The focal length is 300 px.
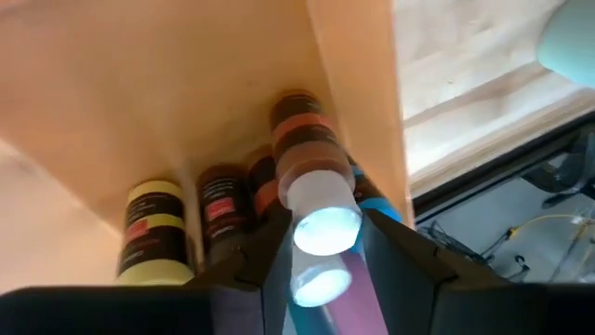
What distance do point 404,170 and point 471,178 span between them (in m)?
0.183

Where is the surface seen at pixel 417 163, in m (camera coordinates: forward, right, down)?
(0.267, 0.102, -0.004)

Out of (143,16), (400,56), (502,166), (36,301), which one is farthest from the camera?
(502,166)

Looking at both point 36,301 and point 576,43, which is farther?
point 576,43

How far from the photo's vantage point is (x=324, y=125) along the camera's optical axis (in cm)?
15.3

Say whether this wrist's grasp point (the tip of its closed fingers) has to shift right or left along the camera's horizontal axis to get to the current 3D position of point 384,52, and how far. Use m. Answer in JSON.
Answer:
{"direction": "right", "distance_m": 0.020}

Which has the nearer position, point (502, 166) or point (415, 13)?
point (415, 13)

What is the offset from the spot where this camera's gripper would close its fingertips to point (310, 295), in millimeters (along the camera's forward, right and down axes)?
(25, -7, 38)

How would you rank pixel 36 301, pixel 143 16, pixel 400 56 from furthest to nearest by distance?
pixel 400 56
pixel 143 16
pixel 36 301

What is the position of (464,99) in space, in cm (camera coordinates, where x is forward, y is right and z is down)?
(24.0, 12.9, -5.5)

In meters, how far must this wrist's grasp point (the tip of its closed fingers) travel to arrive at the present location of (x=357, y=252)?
0.057

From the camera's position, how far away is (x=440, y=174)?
0.289 m

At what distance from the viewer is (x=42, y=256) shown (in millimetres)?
191

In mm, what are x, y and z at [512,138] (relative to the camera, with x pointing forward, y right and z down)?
(295, 207, -29)

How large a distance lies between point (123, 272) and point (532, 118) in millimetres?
351

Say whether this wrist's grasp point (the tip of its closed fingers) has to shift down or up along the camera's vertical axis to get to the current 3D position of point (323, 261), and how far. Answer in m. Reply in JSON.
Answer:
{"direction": "down", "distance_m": 0.022}

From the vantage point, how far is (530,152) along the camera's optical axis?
0.305m

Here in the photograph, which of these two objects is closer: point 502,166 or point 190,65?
point 190,65

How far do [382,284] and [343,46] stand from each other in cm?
11.1

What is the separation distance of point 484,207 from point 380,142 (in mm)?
272

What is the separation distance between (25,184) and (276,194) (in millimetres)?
137

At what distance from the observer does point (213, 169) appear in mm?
193

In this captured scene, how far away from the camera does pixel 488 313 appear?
0.146 ft

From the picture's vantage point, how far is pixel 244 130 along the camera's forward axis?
18.9 cm

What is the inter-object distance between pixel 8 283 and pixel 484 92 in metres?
0.369

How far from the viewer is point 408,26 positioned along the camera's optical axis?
186 millimetres

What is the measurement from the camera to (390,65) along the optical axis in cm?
11.7
